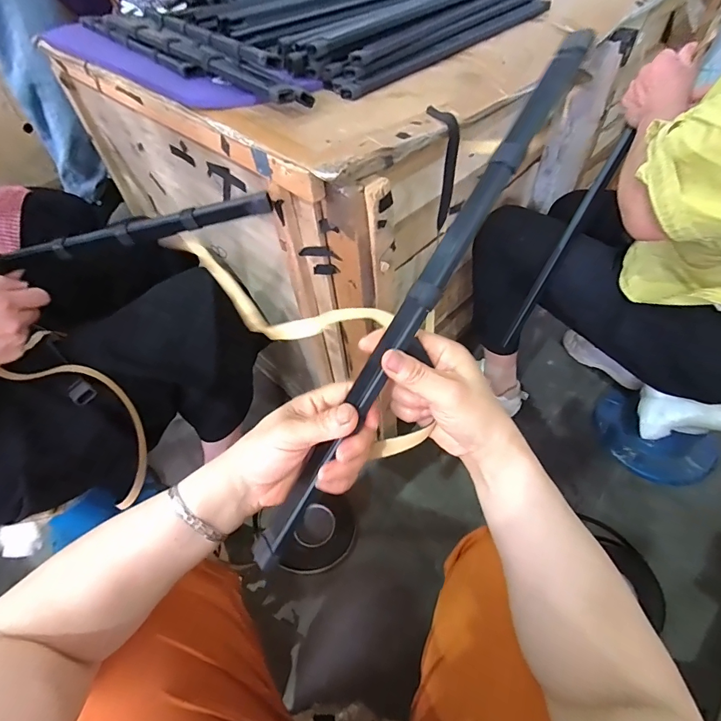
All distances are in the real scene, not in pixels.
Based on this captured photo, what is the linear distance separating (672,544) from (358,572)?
55.6 centimetres

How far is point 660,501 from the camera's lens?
2.556 feet

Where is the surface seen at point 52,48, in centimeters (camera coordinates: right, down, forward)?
(-53.9, -54.7, 71.7)

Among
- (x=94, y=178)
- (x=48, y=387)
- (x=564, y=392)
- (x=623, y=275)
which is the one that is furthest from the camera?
(x=94, y=178)

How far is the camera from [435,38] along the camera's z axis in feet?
1.81

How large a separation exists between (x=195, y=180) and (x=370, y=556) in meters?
0.71

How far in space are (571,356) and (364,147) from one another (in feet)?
2.73

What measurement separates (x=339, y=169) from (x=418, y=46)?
28.9 centimetres

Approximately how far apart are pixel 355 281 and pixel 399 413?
227 millimetres

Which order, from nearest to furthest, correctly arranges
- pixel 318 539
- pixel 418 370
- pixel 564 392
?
pixel 418 370
pixel 318 539
pixel 564 392

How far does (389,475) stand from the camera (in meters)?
0.84

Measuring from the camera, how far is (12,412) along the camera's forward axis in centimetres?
45.3

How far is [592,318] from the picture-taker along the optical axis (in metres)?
0.59

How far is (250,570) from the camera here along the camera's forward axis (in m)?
0.76

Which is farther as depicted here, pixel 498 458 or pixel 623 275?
pixel 623 275

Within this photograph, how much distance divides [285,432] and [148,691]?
0.24 metres

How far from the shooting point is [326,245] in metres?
0.49

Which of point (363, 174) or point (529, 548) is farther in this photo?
point (363, 174)

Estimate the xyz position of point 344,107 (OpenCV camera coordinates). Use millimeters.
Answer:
(-19, -287, 464)

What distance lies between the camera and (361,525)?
31.01 inches

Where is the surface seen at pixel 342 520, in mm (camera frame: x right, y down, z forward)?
(-34, 310, 794)

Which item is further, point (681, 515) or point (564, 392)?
point (564, 392)

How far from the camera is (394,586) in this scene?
2.367ft
